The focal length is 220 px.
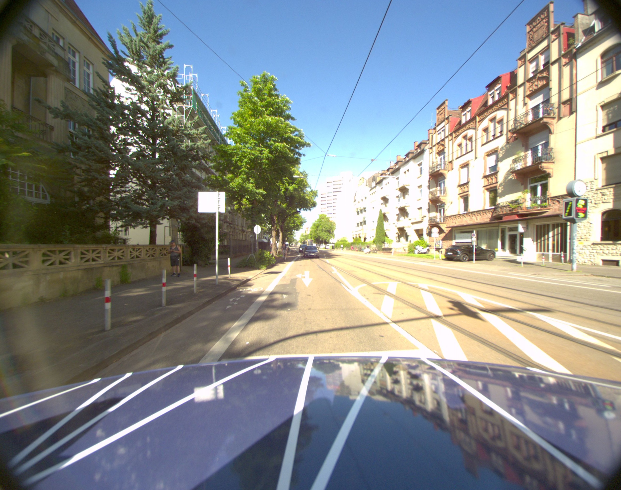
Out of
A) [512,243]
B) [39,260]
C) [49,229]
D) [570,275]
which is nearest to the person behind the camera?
[39,260]

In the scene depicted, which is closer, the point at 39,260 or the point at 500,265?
the point at 39,260

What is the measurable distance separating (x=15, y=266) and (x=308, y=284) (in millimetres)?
8000

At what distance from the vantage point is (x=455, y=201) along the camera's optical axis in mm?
26832

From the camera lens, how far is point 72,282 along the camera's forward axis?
5988mm

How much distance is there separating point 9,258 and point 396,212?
44523 mm

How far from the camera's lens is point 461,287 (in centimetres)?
829

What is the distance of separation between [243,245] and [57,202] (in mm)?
19597

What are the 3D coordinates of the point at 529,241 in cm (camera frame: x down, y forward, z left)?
(-49, 1842, -1835)

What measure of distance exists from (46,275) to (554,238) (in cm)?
2787

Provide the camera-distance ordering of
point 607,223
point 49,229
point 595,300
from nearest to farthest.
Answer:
point 595,300
point 49,229
point 607,223

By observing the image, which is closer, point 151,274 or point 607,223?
point 151,274

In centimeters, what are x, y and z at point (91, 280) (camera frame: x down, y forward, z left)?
(101, 658, 663)

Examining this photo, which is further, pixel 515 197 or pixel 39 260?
pixel 515 197

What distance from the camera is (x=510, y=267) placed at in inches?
600

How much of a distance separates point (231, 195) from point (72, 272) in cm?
860

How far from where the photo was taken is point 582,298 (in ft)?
22.3

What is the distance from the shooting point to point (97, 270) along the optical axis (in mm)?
6786

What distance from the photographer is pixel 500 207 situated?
68.6ft

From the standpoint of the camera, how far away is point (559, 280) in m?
11.0

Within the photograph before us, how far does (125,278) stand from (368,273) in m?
10.7

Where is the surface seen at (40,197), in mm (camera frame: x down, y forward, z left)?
(-2050, 8917, 11106)

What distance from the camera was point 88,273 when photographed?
6.50 meters
